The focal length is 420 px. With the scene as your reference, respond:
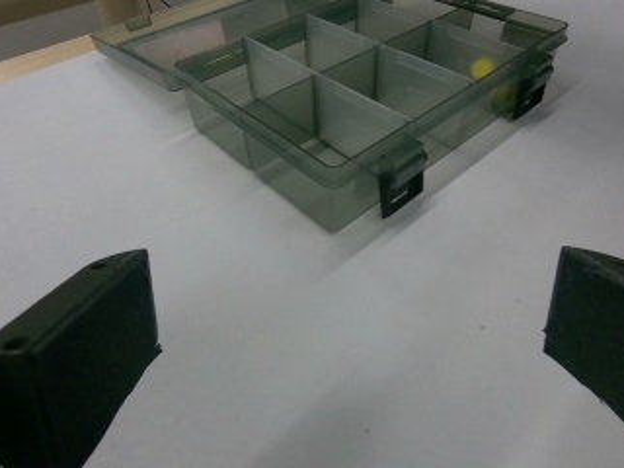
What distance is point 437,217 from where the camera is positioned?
8.22 inches

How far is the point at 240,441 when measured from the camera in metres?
0.142

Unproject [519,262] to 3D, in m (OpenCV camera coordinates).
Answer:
(0.093, 0.013, 0.189)

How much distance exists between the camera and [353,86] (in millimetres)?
243

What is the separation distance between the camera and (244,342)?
167 mm

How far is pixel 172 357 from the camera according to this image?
6.45 inches

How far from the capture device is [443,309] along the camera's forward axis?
0.174 metres

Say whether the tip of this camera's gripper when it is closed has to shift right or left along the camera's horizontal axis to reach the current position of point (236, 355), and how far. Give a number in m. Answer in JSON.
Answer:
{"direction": "left", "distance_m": 0.040}

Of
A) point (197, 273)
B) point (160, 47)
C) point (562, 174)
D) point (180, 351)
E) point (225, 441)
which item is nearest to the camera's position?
point (225, 441)

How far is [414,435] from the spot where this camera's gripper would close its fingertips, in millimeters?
70

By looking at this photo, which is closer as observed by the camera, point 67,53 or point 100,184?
point 100,184

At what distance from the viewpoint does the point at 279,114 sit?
0.719 feet

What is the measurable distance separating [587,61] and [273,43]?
0.236 meters

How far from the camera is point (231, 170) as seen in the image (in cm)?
24.0

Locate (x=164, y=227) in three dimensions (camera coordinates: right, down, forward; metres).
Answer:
(-0.073, -0.003, 0.212)

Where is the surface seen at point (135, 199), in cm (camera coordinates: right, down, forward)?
(-9.4, -1.8, 22.6)

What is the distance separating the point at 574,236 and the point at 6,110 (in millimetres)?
358

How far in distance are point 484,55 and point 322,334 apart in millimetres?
190

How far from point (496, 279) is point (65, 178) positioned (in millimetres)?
233

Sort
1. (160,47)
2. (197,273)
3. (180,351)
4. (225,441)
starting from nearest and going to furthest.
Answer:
(225,441) < (180,351) < (197,273) < (160,47)

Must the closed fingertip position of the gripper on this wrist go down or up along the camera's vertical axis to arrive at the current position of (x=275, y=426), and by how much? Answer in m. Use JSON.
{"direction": "down", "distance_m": 0.058}

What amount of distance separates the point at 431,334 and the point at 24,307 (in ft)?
0.563

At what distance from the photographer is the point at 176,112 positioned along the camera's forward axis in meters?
0.282

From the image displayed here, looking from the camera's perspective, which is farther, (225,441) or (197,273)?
(197,273)

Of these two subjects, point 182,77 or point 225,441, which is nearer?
point 225,441

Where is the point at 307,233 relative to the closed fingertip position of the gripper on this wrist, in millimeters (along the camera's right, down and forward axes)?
(-13, -8, 92)

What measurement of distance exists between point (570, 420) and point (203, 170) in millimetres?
205
